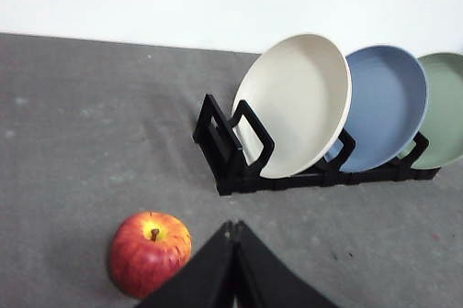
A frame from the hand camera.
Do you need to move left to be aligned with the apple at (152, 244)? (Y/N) Y.
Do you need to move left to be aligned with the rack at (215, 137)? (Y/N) Y.
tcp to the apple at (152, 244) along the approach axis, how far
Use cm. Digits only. 19.4
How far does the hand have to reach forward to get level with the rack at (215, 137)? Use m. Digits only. 0.410
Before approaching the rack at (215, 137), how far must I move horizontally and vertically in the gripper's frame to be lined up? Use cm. 2.4 to the left and 10.5 down
